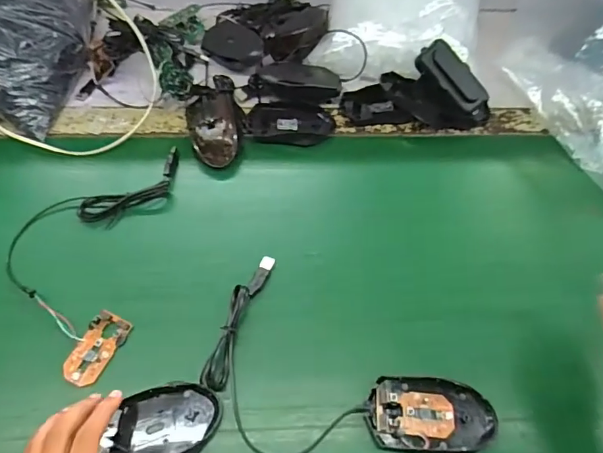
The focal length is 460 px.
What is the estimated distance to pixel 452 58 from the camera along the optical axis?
0.608 meters

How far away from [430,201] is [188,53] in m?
0.425

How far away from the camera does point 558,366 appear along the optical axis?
1.721 feet

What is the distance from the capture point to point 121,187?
0.607 metres

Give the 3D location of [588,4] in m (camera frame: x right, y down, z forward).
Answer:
(0.400, -0.309, 0.635)

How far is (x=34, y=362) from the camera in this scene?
0.563 m

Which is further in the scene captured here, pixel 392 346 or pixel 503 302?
pixel 392 346

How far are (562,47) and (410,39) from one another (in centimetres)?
22.5

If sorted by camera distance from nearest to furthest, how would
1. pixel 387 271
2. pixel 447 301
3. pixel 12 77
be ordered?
pixel 12 77 → pixel 447 301 → pixel 387 271

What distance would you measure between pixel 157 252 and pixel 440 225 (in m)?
0.400

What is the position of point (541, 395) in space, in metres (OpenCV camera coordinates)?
(0.268, 0.187, 0.536)

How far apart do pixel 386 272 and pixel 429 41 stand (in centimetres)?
34.6

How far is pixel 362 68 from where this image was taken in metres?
0.645

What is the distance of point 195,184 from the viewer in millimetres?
574

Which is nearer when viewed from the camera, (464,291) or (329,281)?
(464,291)

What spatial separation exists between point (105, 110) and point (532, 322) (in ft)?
1.972

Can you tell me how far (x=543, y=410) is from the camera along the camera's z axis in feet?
1.743

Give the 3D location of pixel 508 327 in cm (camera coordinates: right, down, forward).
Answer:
(25.6, 12.4, 58.7)

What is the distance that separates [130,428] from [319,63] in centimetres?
50.7

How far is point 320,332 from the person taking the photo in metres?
0.761

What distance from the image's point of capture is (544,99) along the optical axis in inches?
25.37

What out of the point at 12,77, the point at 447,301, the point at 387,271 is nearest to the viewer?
the point at 12,77

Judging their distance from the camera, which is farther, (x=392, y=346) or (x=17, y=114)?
(x=392, y=346)
